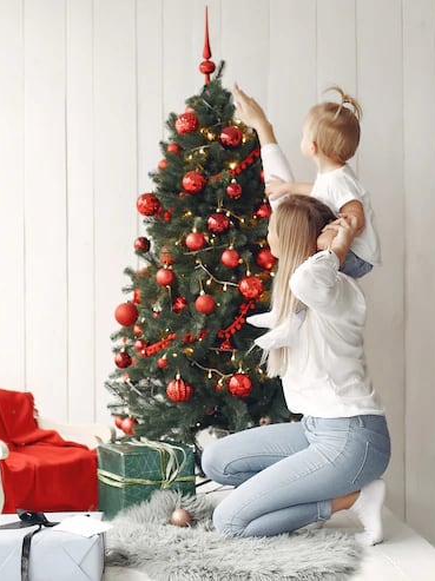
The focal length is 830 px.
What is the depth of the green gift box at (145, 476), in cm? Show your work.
Opposite edges: (97, 478), (196, 478)
Physical span: about 33.4 cm
Span in the image = 196 - 97 = 99 px
Distance from the camera = focal length * physical span / span in the image = 830 * 33.4 / 99 = 280.0 cm
